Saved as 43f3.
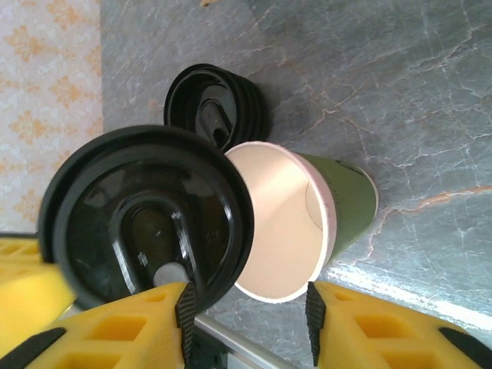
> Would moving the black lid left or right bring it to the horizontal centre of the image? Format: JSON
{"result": "right"}
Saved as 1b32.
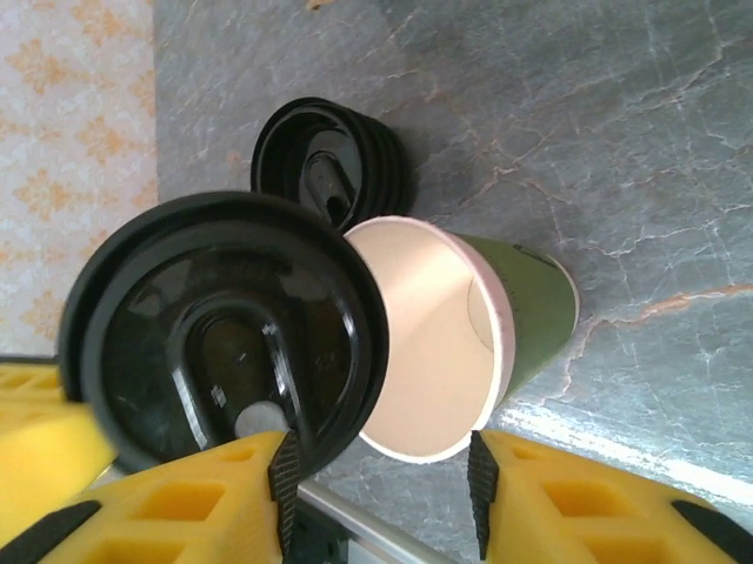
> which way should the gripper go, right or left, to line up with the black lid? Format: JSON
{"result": "left"}
